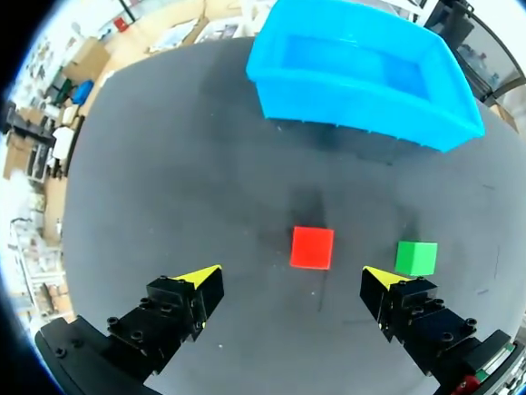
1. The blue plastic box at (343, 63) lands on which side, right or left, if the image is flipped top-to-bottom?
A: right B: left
A
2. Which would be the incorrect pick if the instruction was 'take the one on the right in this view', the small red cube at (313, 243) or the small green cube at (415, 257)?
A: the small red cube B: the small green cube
A
